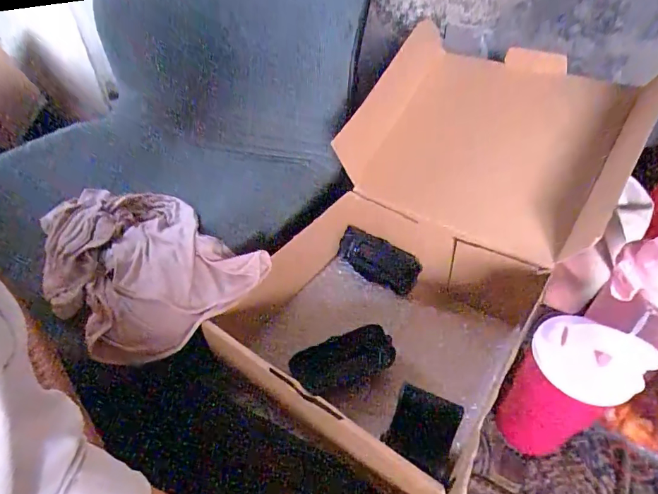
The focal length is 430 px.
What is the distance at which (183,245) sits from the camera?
1.465 ft

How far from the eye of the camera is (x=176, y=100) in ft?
2.02

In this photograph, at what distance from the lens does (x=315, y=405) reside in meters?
0.34

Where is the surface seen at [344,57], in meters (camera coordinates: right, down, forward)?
(0.011, -0.129, 0.293)

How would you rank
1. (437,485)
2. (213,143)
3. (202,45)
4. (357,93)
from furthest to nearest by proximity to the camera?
(213,143), (202,45), (357,93), (437,485)

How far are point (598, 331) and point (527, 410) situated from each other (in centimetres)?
11.6

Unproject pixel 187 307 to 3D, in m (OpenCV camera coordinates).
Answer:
(-0.137, 0.058, 0.407)

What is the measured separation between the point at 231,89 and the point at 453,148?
1.141ft

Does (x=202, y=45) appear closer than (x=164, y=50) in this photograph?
Yes

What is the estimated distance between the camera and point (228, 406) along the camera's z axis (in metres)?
0.40

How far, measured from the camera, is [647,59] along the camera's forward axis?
0.69m

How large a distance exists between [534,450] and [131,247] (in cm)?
45.6

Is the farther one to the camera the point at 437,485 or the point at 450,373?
the point at 450,373

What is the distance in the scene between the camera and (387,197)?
0.54 metres

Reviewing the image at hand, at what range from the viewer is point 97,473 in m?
0.25

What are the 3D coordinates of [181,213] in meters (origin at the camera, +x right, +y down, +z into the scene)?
(-0.175, -0.040, 0.503)

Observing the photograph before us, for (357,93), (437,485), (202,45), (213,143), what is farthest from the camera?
(213,143)

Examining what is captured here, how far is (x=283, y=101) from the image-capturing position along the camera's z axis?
48.9 cm

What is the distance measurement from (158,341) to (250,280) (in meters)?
0.11

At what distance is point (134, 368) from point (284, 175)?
0.34 meters

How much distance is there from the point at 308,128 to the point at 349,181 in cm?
8.4

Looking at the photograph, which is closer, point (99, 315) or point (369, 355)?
point (99, 315)

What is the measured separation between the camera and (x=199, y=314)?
1.337 feet
